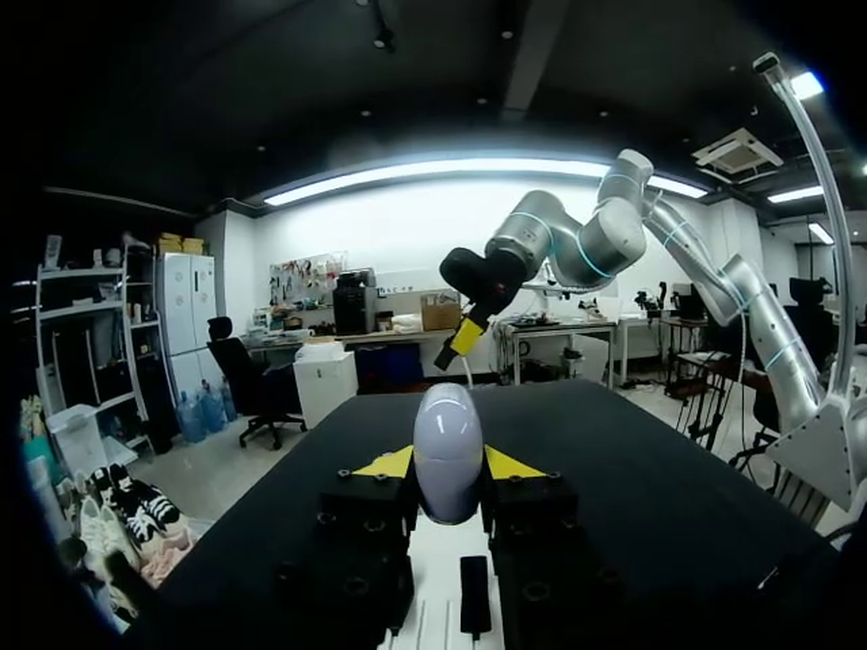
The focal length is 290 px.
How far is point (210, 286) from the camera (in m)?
2.46
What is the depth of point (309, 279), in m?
3.12
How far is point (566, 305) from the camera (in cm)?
273.1
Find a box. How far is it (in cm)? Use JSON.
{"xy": [440, 310], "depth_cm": 254.0}
